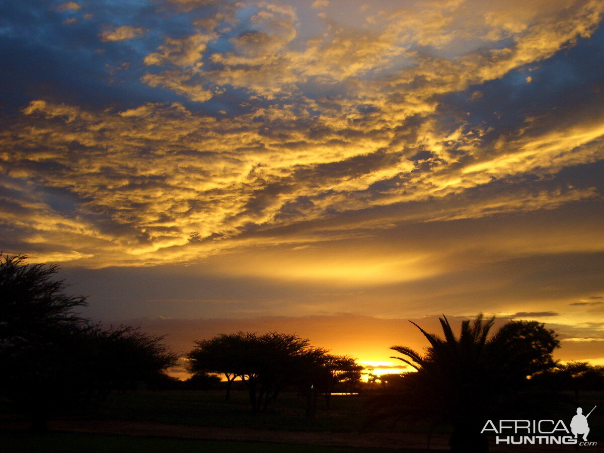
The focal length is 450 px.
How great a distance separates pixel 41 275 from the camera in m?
23.5

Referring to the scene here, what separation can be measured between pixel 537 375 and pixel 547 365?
726 millimetres

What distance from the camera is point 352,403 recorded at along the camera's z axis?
73.8 meters

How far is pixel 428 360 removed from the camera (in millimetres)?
18609

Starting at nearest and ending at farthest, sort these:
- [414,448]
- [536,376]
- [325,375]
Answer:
1. [536,376]
2. [414,448]
3. [325,375]

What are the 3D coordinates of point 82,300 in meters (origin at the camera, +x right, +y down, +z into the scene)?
(-12.09, 4.09, 24.84)

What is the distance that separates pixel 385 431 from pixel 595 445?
528 inches

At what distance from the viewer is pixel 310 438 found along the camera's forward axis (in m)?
27.4

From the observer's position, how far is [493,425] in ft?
56.1

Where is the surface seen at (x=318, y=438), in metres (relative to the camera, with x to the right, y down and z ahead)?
(1.01, 13.01, 27.70)

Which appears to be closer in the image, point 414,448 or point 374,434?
point 414,448

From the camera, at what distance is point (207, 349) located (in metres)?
56.1

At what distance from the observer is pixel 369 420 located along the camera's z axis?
18672 millimetres

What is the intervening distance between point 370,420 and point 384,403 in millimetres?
898

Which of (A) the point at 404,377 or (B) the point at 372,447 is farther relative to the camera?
(B) the point at 372,447

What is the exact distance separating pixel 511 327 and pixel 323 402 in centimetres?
5962

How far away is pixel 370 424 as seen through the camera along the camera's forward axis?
61.5 feet

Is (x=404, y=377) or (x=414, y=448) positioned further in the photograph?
(x=414, y=448)

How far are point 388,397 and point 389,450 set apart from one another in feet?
12.2

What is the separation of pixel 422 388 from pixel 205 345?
46581 mm

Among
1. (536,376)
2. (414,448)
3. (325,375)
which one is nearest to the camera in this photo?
(536,376)

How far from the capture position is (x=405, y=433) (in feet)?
103

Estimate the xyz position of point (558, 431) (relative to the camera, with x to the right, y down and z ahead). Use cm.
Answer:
(1363, 1090, 2395)
